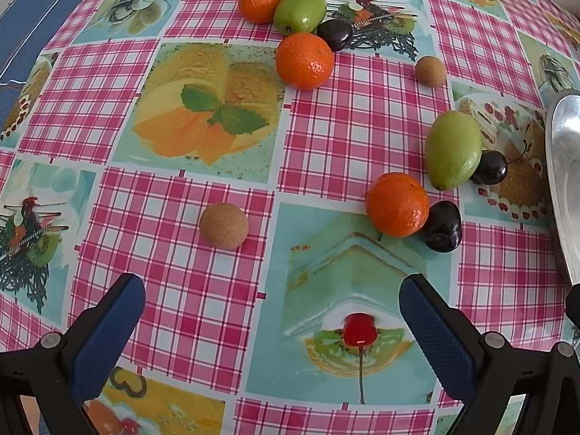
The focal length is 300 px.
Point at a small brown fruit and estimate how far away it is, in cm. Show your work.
Position in the image: (222, 224)
Endpoints: (202, 213), (245, 237)
Apparent size = √((245 - 202)² + (237 - 213)²) = 49 px
True size ≈ 2.7 cm
Distance from the camera = focal length × true size / apparent size = 300 × 2.7 / 49 = 16.5 cm
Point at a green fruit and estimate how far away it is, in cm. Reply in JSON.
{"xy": [452, 148], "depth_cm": 15.2}
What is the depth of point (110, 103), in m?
0.215
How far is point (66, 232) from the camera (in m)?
0.179
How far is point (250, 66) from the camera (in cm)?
21.6
